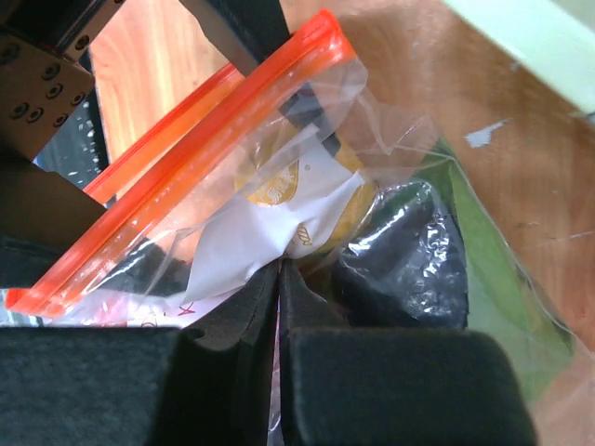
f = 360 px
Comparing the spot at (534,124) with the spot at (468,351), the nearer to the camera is the spot at (468,351).
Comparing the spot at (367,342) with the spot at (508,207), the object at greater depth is the spot at (508,207).
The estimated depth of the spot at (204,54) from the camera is twenty centimetres.
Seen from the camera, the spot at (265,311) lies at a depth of nine centimetres.
